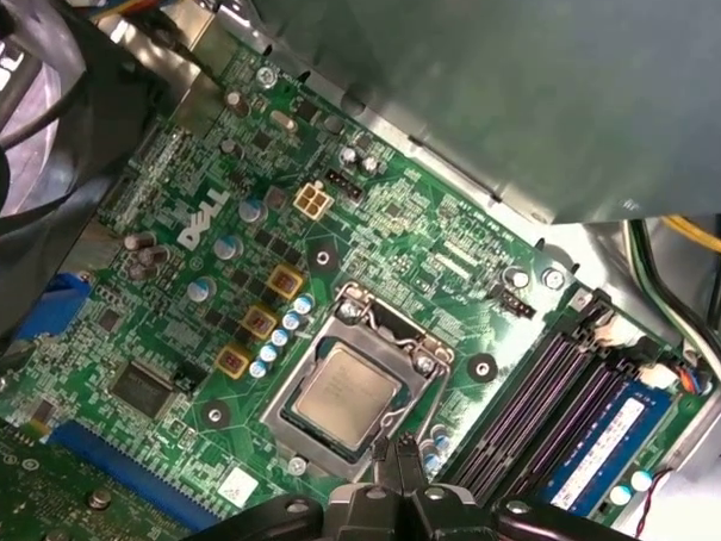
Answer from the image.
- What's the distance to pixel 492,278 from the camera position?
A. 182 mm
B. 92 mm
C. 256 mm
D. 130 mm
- A.
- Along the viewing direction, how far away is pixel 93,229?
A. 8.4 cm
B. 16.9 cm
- B.
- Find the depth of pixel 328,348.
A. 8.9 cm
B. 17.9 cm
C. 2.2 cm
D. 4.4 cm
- B.
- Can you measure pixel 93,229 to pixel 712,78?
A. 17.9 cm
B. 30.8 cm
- A.
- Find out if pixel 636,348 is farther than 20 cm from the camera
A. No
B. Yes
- A.
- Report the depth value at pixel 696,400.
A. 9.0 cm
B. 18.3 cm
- B.
